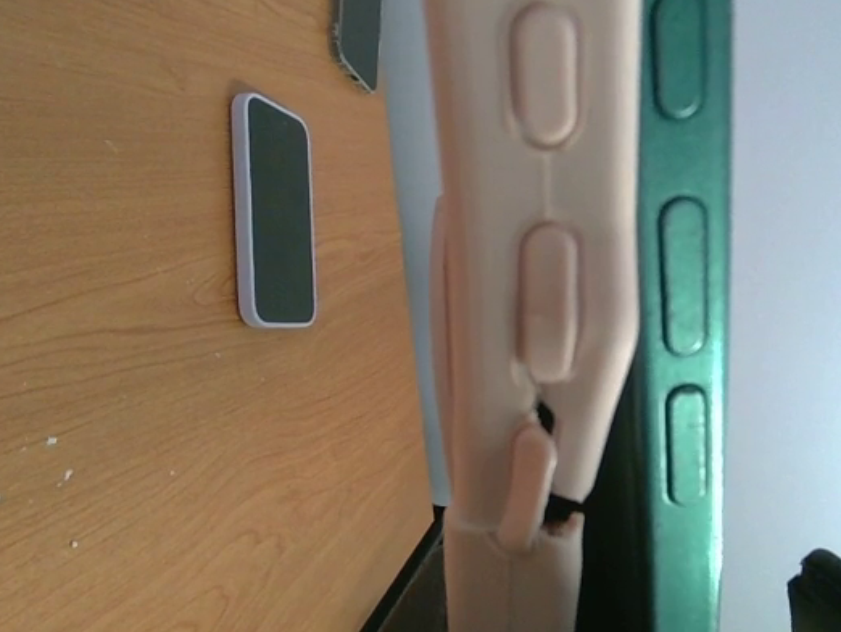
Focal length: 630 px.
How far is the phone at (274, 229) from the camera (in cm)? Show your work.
True size ≈ 15.2 cm
Opposite edges: (269, 101), (278, 328)
Apparent size = √((278 - 269)² + (328 - 101)²) = 227 px
Distance from the camera = focal length · true size / apparent size = 630 · 15.2 / 227 = 42.2 cm
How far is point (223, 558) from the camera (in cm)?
38.2
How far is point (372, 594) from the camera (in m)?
0.579
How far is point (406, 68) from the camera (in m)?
0.666
